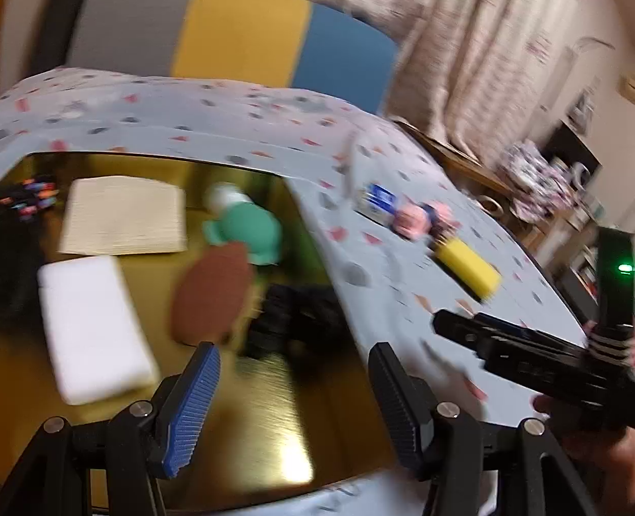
**Question:** Depth estimate for the spot at pixel (152, 418), please.
A) 0.067 m B) 0.023 m C) 0.047 m D) 0.032 m
**Answer:** A

**Question:** Please tell me whether the spot at pixel (102, 166) or the spot at pixel (297, 99) is farther from the camera.
A) the spot at pixel (297, 99) B) the spot at pixel (102, 166)
**Answer:** A

**Question:** What's the depth of the spot at pixel (230, 491) in this frame?
A) 0.092 m B) 0.130 m
**Answer:** B

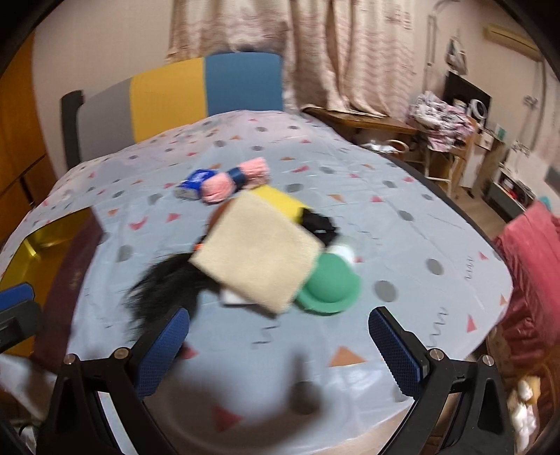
**Question:** Depth estimate for the spot at pixel (120, 242), please.
A) 0.271 m B) 0.567 m
**Answer:** A

**Question:** What's the depth of the spot at pixel (162, 299) in this frame?
A) 0.073 m B) 0.113 m C) 0.176 m D) 0.047 m
**Answer:** C

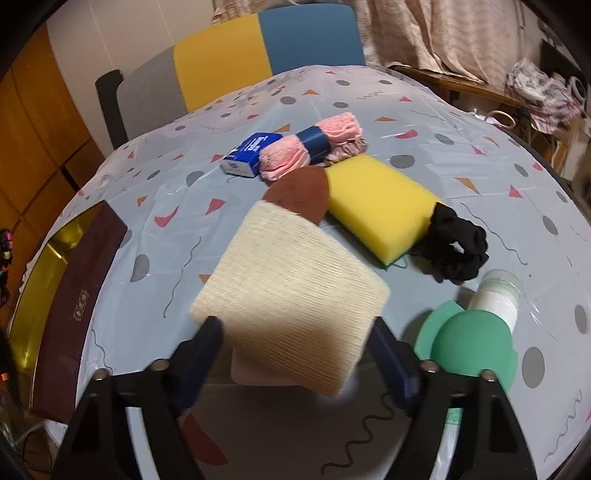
**Question:** Depth estimate for the spot at pixel (451, 319), please.
A) 0.097 m B) 0.048 m
**Answer:** A

**Question:** What's the depth of the spot at pixel (338, 412) in this frame?
A) 0.026 m B) 0.101 m C) 0.064 m D) 0.040 m
**Answer:** B

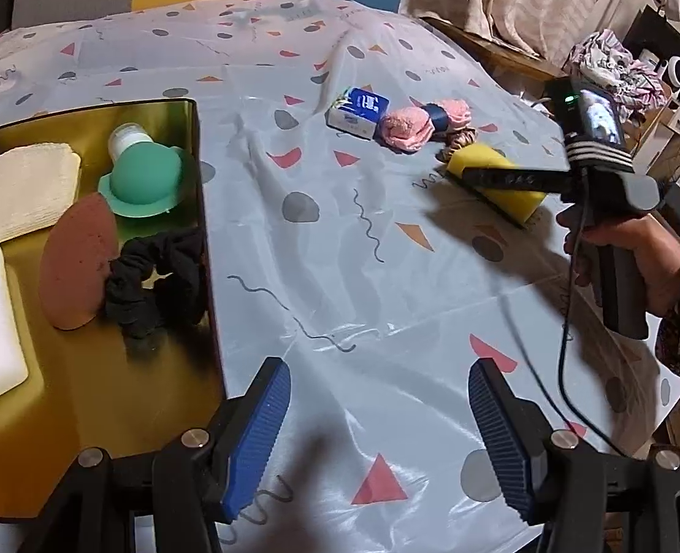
**Question:** Depth estimate for the spot at pixel (333, 258), please.
A) 1.420 m B) 0.800 m C) 0.451 m D) 0.254 m
**Answer:** D

**Question:** What's the depth of the spot at pixel (584, 370) in this frame?
A) 1.941 m B) 0.478 m C) 0.963 m D) 0.237 m
**Answer:** D

